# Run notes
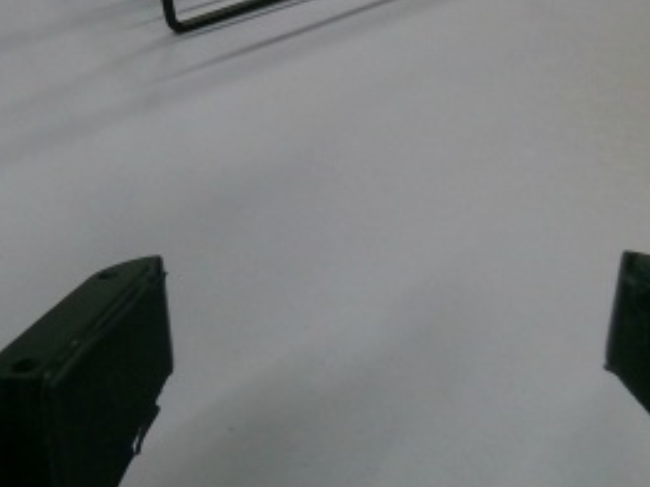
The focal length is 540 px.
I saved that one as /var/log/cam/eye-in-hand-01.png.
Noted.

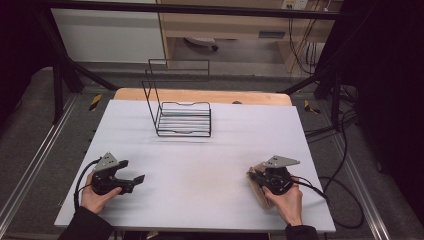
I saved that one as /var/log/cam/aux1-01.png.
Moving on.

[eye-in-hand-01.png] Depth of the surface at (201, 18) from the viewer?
9.0 in.
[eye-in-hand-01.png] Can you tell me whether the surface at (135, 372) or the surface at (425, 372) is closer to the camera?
The surface at (135, 372).
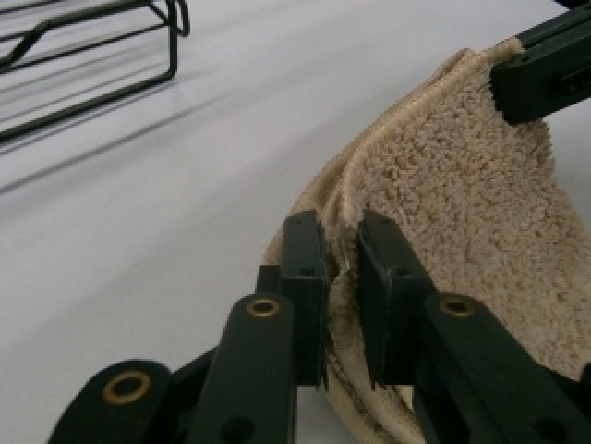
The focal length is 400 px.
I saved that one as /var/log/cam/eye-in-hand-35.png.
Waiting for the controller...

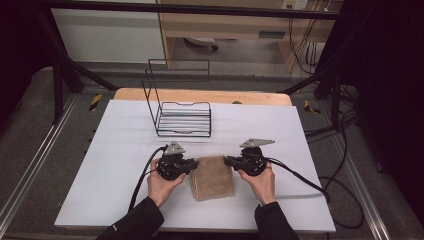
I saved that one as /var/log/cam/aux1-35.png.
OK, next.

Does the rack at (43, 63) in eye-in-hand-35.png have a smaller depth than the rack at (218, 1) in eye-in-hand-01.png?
Yes.
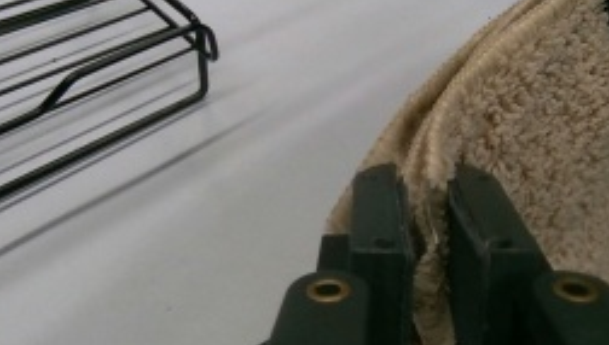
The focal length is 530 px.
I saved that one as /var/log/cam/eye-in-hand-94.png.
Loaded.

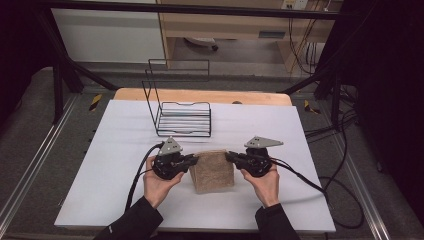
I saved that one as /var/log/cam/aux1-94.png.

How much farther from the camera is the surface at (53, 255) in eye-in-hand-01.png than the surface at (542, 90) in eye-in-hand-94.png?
1.6 in.
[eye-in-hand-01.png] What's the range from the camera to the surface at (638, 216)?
7.2 in.
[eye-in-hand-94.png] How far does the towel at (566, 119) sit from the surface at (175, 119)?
7.5 in.
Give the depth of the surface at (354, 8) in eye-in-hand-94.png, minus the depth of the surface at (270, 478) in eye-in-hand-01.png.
8.3 in.
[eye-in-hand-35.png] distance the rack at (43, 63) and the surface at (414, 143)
7.8 in.
